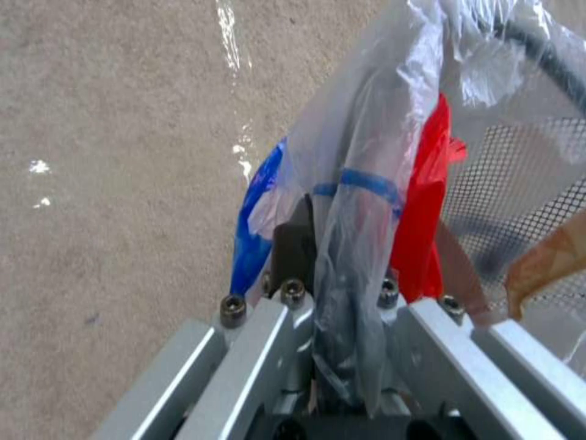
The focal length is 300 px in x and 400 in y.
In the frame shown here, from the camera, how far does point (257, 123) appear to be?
477mm

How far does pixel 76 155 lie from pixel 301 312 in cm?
38.9

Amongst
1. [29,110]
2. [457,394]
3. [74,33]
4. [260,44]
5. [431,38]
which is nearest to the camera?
[457,394]

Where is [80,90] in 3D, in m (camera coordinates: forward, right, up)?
(0.378, -0.271, 0.123)

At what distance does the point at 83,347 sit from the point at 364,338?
363mm

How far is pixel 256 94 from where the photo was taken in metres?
0.48

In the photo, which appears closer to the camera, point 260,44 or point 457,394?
point 457,394

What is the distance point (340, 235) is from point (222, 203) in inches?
14.02

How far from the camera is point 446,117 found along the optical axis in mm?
107

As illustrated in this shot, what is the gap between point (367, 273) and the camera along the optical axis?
0.290ft

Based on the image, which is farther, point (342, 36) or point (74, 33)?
point (342, 36)

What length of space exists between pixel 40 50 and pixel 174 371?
45.2cm

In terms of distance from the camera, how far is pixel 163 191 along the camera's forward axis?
39.7 centimetres

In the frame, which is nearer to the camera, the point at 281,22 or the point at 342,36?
the point at 281,22

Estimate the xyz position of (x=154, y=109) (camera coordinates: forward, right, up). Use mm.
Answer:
(412, -192, 114)

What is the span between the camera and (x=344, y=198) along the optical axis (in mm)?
91

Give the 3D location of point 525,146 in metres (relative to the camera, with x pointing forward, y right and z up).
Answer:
(0.150, 0.118, 0.027)

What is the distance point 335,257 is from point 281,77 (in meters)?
0.46

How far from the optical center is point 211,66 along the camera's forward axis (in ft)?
1.51

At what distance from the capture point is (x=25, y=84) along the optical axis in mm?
356

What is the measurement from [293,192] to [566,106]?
0.411 feet

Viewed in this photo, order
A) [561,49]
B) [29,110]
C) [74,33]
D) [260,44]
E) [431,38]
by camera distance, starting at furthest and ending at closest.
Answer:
[260,44] > [74,33] > [29,110] > [561,49] > [431,38]

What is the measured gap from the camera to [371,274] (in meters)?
0.09
